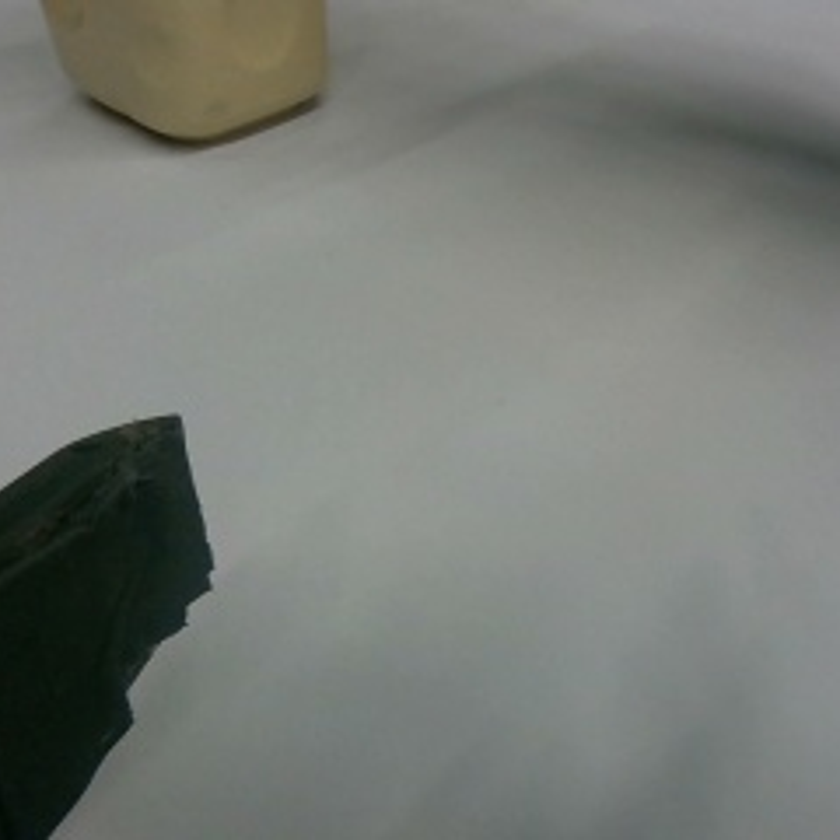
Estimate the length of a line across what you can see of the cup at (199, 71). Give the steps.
Real size ≈ 9.7 cm
Endpoints: (64, 71), (327, 71)
Size in pixels = 327 - 64 = 263 px
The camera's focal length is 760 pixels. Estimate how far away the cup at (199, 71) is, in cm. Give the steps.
Distance from the camera = focal length × real size / size in pixels = 760 × 9.7 / 263 = 28.0 cm
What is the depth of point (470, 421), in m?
0.199
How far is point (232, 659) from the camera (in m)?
0.148
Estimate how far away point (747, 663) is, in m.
0.159
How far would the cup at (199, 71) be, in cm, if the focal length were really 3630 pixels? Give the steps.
Distance from the camera = focal length × real size / size in pixels = 3630 × 9.7 / 263 = 133.9 cm
